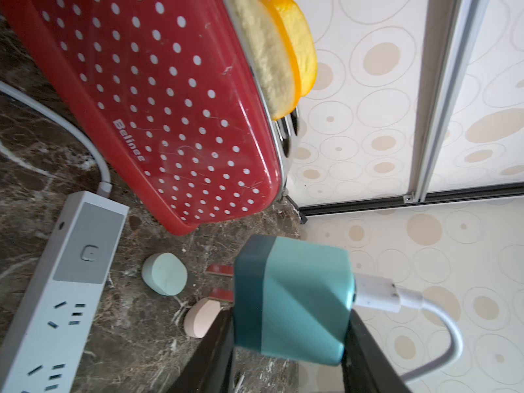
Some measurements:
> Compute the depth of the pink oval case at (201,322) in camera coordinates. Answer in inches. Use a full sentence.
The distance from the camera to the pink oval case at (201,322) is 12.8 in.
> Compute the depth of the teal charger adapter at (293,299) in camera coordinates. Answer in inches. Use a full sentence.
The distance from the camera to the teal charger adapter at (293,299) is 3.1 in.
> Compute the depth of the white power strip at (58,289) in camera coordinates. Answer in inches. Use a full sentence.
The distance from the camera to the white power strip at (58,289) is 7.1 in.
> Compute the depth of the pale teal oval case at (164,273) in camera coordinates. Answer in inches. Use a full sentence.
The distance from the camera to the pale teal oval case at (164,273) is 11.0 in.
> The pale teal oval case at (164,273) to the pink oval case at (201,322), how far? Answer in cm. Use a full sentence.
The direct distance between the pale teal oval case at (164,273) and the pink oval case at (201,322) works out to 9.8 cm.
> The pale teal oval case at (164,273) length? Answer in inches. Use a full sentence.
At its longest, the pale teal oval case at (164,273) measures roughly 2.4 in.
